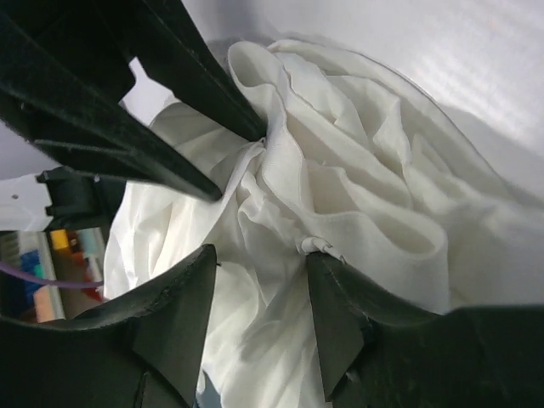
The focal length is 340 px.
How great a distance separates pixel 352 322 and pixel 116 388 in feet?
0.151

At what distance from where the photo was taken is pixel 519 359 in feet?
0.099

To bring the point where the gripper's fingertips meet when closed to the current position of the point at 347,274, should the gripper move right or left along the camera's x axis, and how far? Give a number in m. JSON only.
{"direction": "right", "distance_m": 0.027}

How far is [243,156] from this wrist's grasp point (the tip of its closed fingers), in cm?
4.4

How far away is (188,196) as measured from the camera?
0.539 feet

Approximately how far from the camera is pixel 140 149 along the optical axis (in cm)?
12.6

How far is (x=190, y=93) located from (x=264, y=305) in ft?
0.331

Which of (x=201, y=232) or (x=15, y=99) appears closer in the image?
(x=15, y=99)

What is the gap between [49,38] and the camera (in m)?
0.137

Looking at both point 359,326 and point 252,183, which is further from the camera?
point 252,183

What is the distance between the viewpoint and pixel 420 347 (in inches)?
1.71

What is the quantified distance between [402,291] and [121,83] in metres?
0.170

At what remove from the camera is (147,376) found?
0.069 meters

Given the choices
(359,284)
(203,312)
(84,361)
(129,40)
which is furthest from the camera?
(129,40)

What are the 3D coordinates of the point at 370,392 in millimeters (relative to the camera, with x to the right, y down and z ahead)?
(18, 35, 63)

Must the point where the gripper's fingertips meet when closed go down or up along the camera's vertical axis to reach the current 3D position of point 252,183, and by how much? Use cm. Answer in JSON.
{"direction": "up", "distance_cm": 2.9}

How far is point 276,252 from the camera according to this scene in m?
0.142

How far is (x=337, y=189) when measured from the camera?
132 millimetres

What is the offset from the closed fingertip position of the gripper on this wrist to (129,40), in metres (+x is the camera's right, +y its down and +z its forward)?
(-0.060, -0.094, 0.000)

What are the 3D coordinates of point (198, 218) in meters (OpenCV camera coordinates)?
(-0.035, 0.006, 0.156)

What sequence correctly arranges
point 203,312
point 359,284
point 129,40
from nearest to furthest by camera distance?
point 359,284
point 203,312
point 129,40

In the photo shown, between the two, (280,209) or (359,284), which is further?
(280,209)

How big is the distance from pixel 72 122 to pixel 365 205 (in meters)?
0.109

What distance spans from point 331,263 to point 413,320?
46 millimetres

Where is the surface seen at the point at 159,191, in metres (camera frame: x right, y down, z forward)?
(-0.058, -0.007, 0.169)

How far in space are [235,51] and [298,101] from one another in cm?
4.6

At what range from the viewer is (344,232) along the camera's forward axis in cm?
12.6
